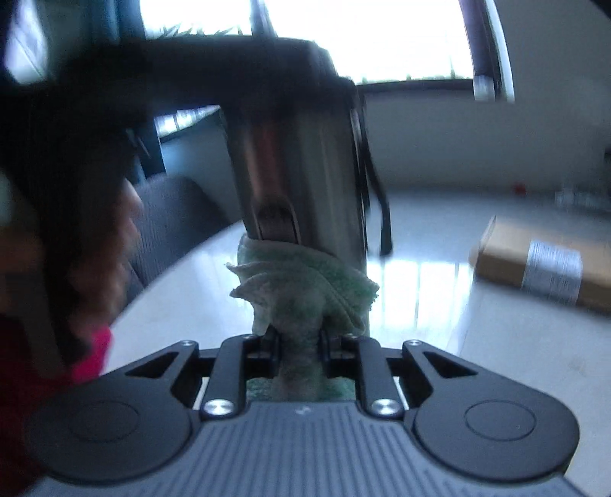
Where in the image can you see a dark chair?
(172, 218)

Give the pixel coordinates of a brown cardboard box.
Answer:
(542,264)

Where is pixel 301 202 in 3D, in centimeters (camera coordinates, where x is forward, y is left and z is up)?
(11.8, 0.4, 2.4)

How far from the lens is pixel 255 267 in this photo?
113mm

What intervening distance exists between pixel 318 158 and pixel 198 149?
36.94 inches

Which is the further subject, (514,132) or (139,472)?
(514,132)

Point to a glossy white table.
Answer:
(420, 306)

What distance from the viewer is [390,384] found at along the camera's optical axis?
6.6cm

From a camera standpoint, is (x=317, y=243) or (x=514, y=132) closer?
(x=317, y=243)

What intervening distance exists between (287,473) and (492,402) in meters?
0.05

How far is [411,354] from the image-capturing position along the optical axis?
0.263 ft

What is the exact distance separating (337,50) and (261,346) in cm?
95.5

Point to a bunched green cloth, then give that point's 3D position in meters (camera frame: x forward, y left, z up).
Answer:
(306,283), at (0.109, 0.002, -0.009)

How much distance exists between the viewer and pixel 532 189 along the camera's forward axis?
0.57 m

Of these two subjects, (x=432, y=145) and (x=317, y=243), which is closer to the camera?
(x=317, y=243)

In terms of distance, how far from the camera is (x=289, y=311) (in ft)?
0.35

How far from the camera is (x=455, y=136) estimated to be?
1.967 ft

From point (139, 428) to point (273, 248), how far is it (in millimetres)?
84

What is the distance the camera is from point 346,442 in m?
0.05

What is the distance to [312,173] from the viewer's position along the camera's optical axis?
114 millimetres

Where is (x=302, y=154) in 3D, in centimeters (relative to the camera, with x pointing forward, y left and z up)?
(11.0, 0.3, 4.2)
